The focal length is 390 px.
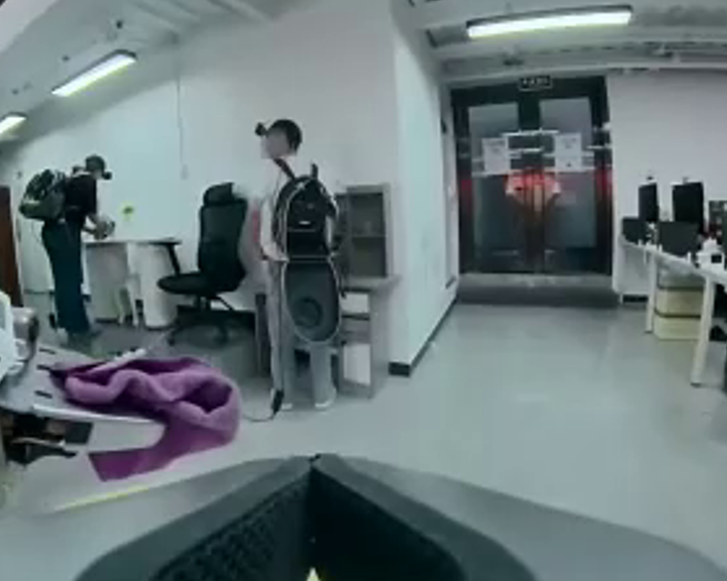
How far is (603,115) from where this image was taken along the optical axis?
4.03m

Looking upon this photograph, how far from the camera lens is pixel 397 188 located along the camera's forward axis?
2.47 meters

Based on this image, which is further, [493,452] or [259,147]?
[259,147]

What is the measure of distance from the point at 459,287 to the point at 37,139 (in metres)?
5.73

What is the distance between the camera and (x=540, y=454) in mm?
1776

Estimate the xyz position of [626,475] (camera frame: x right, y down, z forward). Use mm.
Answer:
(1176, 823, 1533)

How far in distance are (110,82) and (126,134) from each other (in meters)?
0.67

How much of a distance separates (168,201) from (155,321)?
1076 millimetres

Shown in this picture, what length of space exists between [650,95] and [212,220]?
15.795 ft

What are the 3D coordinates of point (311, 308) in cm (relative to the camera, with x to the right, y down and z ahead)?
(-28.5, 10.3, 215.2)

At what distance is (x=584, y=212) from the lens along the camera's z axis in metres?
4.35

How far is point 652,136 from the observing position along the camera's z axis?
3799mm

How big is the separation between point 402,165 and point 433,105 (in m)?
1.33

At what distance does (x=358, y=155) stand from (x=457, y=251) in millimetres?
2560

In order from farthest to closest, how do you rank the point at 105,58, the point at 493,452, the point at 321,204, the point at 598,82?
the point at 598,82 → the point at 105,58 → the point at 321,204 → the point at 493,452

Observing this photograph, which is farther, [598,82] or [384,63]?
[598,82]

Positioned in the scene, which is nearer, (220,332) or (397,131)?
(397,131)

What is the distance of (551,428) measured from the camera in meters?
1.99

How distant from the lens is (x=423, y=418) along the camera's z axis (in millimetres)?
2169

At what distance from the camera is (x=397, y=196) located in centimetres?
247.5

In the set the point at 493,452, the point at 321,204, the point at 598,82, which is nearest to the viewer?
the point at 493,452

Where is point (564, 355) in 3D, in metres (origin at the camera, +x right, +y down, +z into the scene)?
(1.560, 0.512, 2.933)

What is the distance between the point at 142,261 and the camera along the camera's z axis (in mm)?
2830
